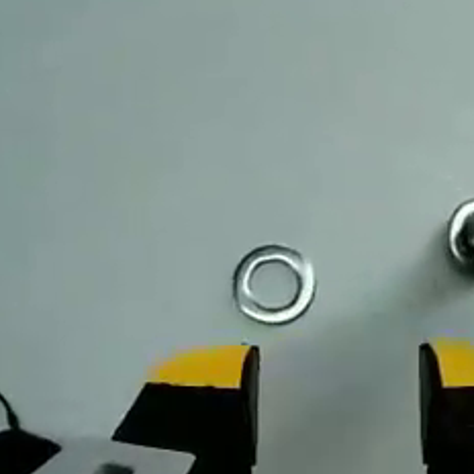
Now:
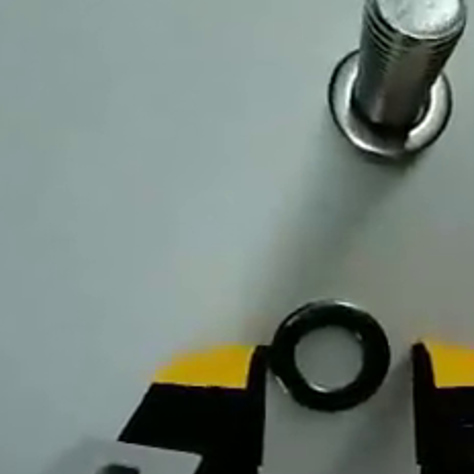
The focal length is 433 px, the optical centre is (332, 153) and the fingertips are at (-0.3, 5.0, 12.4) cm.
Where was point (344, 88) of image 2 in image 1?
[459, 219]
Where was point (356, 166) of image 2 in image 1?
[446, 267]
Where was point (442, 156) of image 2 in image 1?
out of view
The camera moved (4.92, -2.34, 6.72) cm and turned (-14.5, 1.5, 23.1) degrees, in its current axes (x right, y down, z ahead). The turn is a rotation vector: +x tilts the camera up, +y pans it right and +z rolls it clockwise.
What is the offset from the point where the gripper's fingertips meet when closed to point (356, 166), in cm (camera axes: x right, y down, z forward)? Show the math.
In image 1: (446, 267)
Lens distortion: too large to triangulate
Depth by eye ≈ 13.6 cm
Right of the camera = (x − centre x) × depth / focal length = (356 − 332) × 13.6 / 433 = 0.8 cm
Down from the camera = (y − centre y) × depth / focal length = (166 − 153) × 13.6 / 433 = 0.4 cm
Offset = (right, down, depth) − fingertips = (0.8, 0.4, 13.6) − (-0.3, 5.0, 12.4) = (1.1, -4.6, 1.2) cm
Would closing now pinch that exact spot? no
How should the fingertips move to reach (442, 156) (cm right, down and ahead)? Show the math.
In image 1: out of view, so can't triangulate
Depth by eye ≈ 13.6 cm
Right of the camera = (x − centre x) × depth / focal length = (442 − 332) × 13.6 / 433 = 3.5 cm
Down from the camera = (y − centre y) × depth / focal length = (156 − 153) × 13.6 / 433 = 0.1 cm
Offset = (right, down, depth) − fingertips = (3.5, 0.1, 13.6) − (-0.3, 5.0, 12.4) = (3.8, -4.9, 1.2) cm
Would closing now pinch that exact spot? no
